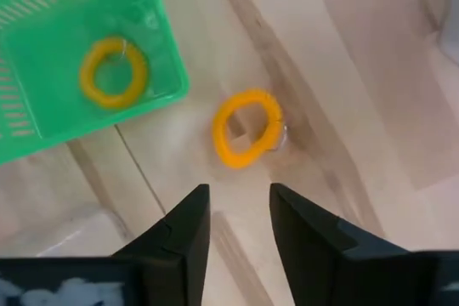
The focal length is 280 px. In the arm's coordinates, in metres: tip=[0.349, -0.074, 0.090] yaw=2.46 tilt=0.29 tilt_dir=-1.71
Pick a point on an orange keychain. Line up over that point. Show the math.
Orange keychain: pixel (246, 130)
Where the gripper would land: (253, 163)
Gap right in the image ~ -0.005 m
Gap up in the image ~ 0.023 m
Image right, in the arm's axes = (cos(yaw), sin(yaw)) = (cos(2.46), sin(2.46)) = (-0.777, 0.630)
Image up, in the arm's axes = (-sin(yaw), cos(yaw)) = (-0.630, -0.777)
Move = gap right * image right + gap up * image up = -0.005 * (-0.777, 0.630) + 0.023 * (-0.630, -0.777) = (-0.011, -0.021) m
Goal = tip + move = (0.349, -0.074) + (-0.011, -0.021) = (0.338, -0.095) m
Distance to move = sqrt((-0.011)**2 + (-0.021)**2) = 0.024 m
Already lined up (within 0.02 m)? 0.024 >= 0.02, so no
